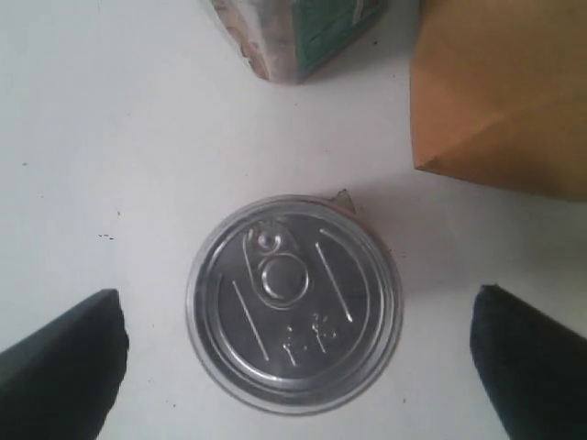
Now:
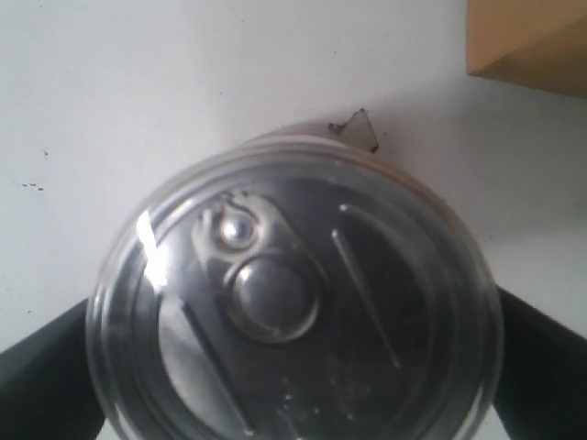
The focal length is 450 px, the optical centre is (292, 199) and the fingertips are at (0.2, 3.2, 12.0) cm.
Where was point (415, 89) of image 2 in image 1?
[381, 177]
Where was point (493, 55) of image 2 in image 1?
[428, 157]
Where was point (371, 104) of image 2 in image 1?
[350, 186]
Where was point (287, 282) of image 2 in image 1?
[291, 270]
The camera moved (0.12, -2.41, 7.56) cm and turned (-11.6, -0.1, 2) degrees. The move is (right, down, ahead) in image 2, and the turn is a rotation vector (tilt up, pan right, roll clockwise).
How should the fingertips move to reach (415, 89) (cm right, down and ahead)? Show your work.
Match in image 1: (381, 177)
Lens distortion: small
With the camera's turn undone = (381, 177) rotated by (11.6, 0.1, -2) degrees = (382, 80)
Shift in x = 382 - 415 = -33 px
Pixels from centre = 382 - 292 = 90 px
Depth = (focal length · move right - pixels from centre · move ahead) / shift = (450 · 0.12 - 90 · 7.56) / (-33) = (54 - 680.4) / (-33) = -626.4 / (-33) = 19.0 cm
Right of the camera = (x - centre x) · depth / focal length = (415 - 292) · 19.0 / 450 = 5.2 cm
Down from the camera = (y - centre y) · depth / focal length = (89 - 199) · 19.0 / 450 = -4.6 cm
From the fingertips = (right, down, depth) - fingertips = (5.2, -4.6, 19.0) - (0.2, 3.2, 12.0) = (5.0, -7.8, 7.0) cm
Between the fingers? no
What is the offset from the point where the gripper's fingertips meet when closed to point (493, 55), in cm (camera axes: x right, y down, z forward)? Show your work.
Match in image 1: (428, 157)
Lens distortion: small
With the camera's turn undone = (428, 157) rotated by (11.6, 0.1, -2) degrees = (431, 57)
Shift in x = 431 - 493 = -62 px
Pixels from centre = 431 - 292 = 139 px
Depth = (focal length · move right - pixels from centre · move ahead) / shift = (450 · 0.12 - 139 · 7.56) / (-62) = (54 - 1050.84) / (-62) = -996.84 / (-62) = 16.1 cm
Right of the camera = (x - centre x) · depth / focal length = (493 - 292) · 16.1 / 450 = 7.2 cm
Down from the camera = (y - centre y) · depth / focal length = (55 - 199) · 16.1 / 450 = -5.2 cm
From the fingertips = (right, down, depth) - fingertips = (7.2, -5.2, 16.1) - (0.2, 3.2, 12.0) = (7.0, -8.4, 4.1) cm
Between the fingers? no
